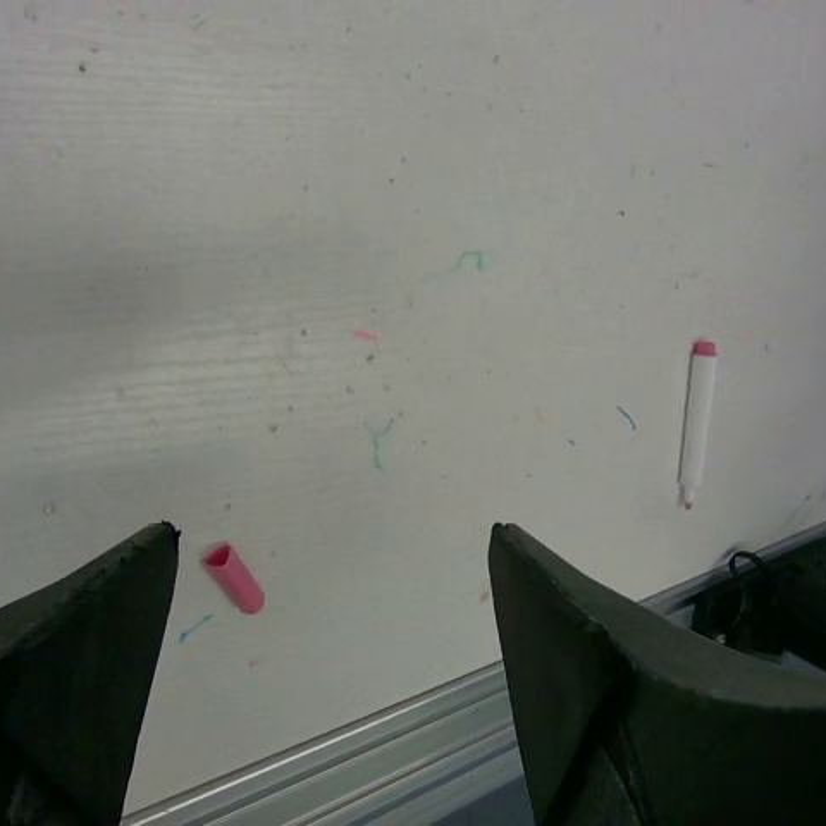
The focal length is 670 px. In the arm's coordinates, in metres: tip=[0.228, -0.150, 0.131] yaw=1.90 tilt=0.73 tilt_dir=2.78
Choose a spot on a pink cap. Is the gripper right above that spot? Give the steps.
Pink cap: pixel (224, 563)
Spot straight below the gripper: (188, 398)
Offset right in the image ≈ 0.010 m
Offset up in the image ≈ -0.071 m
Image right, in the arm's axes = (cos(yaw), sin(yaw)) = (cos(1.90), sin(1.90)) = (-0.323, 0.946)
Image up, in the arm's axes = (-sin(yaw), cos(yaw)) = (-0.946, -0.323)
Move = offset right × image right + offset up × image up = 0.010 × (-0.323, 0.946) + (-0.071) × (-0.946, -0.323) = (0.064, 0.032) m
Target = tip + move = (0.228, -0.150) + (0.064, 0.032) = (0.292, -0.118) m
Length of the move = √(0.064² + 0.032²) = 0.072 m
Lined up (within 0.02 m)? 0.072 ≥ 0.02, so no
